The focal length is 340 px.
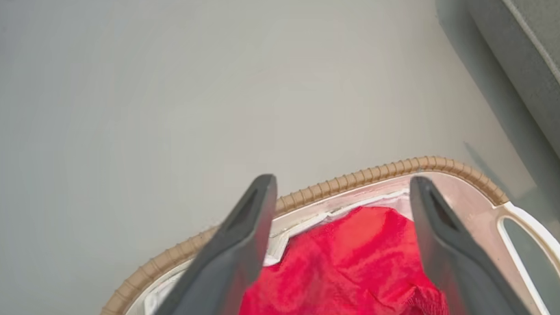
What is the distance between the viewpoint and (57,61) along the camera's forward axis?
0.397 meters

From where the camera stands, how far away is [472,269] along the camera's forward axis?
6.8 cm

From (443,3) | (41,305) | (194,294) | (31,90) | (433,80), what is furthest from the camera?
(443,3)

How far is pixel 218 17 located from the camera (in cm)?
44.4

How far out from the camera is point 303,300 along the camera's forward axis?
0.239m

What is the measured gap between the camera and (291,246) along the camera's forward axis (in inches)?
9.72

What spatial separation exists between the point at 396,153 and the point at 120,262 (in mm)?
318

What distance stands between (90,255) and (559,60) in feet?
1.722

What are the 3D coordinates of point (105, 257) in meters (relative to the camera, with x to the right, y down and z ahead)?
(-0.161, 0.094, 0.332)

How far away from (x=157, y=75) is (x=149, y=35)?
0.055 metres

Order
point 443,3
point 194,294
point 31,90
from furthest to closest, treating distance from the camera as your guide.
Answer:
point 443,3 > point 31,90 > point 194,294

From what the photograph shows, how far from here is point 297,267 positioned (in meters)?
0.240

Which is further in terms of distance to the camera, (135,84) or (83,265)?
(135,84)

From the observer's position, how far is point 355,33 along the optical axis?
18.26 inches

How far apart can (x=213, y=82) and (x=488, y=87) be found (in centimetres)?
38.9

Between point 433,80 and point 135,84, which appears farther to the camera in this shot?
point 433,80

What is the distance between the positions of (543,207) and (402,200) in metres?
0.282

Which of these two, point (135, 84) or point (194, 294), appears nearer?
point (194, 294)

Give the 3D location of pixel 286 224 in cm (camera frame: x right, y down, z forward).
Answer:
(0.5, 4.7, 23.6)

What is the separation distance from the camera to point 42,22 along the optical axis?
412 millimetres

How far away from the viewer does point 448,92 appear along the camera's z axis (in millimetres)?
447

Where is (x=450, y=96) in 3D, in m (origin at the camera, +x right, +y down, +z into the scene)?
(0.241, -0.087, 0.444)

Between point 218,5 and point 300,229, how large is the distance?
0.336m
